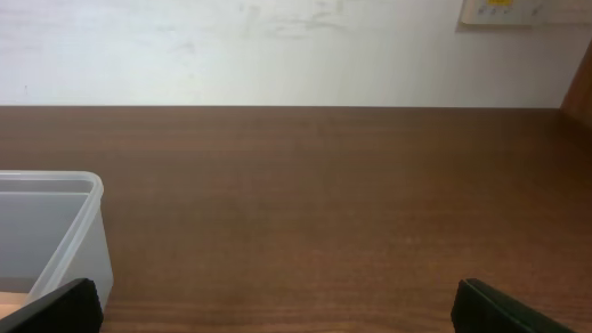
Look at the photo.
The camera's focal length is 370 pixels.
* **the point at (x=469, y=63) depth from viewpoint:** 24.5 inches
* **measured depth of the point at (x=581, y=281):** 13.3 inches
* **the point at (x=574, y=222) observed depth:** 16.1 inches
